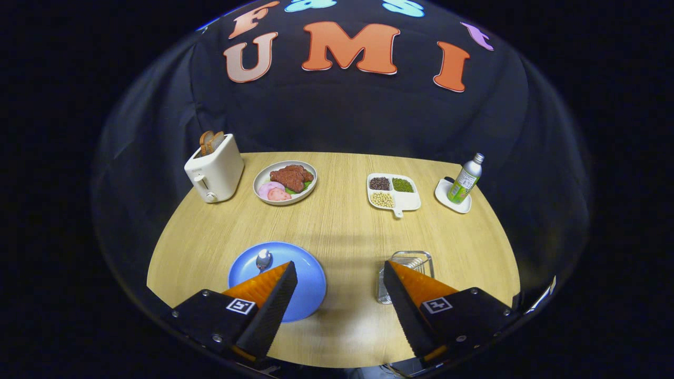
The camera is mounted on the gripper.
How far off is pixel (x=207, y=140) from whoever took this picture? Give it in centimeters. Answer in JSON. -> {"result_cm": 39.1}
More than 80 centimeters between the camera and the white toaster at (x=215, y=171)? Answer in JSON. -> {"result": false}
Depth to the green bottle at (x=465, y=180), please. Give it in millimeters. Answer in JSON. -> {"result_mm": 386}
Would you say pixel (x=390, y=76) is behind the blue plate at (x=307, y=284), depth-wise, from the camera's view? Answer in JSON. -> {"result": true}
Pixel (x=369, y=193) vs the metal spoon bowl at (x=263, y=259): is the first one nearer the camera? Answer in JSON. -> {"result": false}
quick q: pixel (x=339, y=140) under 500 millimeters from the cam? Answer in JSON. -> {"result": false}
